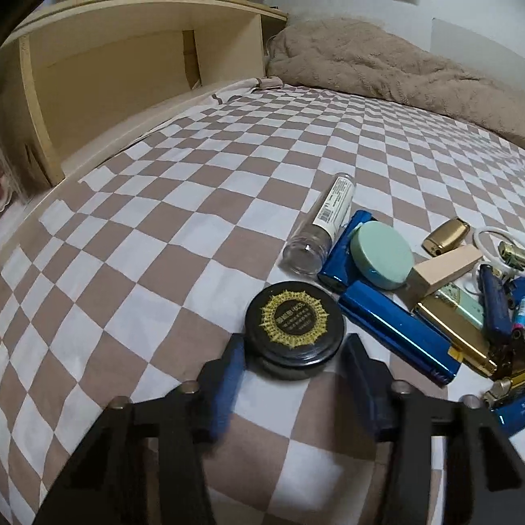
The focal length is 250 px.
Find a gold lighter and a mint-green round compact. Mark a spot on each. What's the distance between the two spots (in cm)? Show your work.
Gold lighter: at (446, 241), depth: about 17.9 cm
Mint-green round compact: at (381, 255), depth: about 14.9 cm
Difference across the image: about 7.5 cm
Depth difference = 17.9 - 14.9 = 3.0 cm
Total distance = sqrt(difference across the image^2 + depth difference^2) = sqrt(7.5^2 + 3.0^2) = 8.1 cm
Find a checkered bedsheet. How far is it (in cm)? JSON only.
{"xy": [142, 250], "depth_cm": 15.3}
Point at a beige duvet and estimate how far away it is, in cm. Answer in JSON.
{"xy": [416, 81], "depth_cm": 49.6}
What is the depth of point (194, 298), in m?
0.133
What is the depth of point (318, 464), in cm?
8.3
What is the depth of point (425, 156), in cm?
30.1
